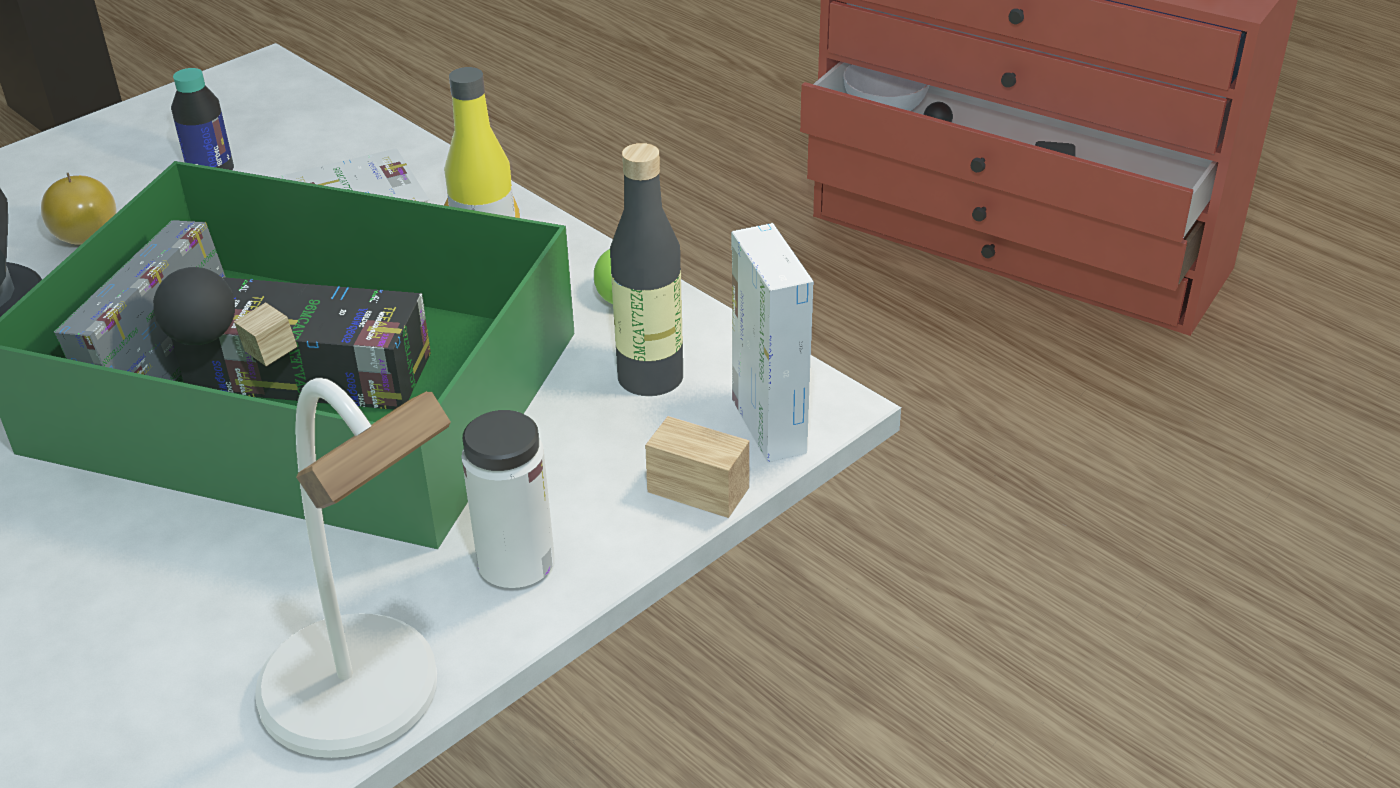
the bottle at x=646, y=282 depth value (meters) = 1.3
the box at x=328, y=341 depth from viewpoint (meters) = 1.4
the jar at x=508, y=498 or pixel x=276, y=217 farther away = pixel x=276, y=217
